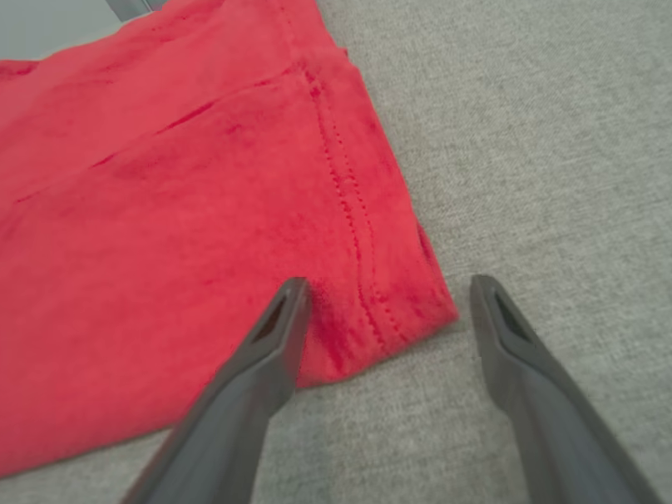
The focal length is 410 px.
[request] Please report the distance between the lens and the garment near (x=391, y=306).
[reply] Approximately 9.8 cm.
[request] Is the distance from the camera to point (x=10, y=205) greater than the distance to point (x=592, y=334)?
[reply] Yes.
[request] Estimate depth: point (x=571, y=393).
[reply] Approximately 6.6 cm.
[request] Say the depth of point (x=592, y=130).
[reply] Approximately 11.7 cm.
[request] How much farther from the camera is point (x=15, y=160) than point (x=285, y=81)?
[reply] Approximately 3.1 cm.
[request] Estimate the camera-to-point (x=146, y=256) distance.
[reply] Approximately 12.7 cm.
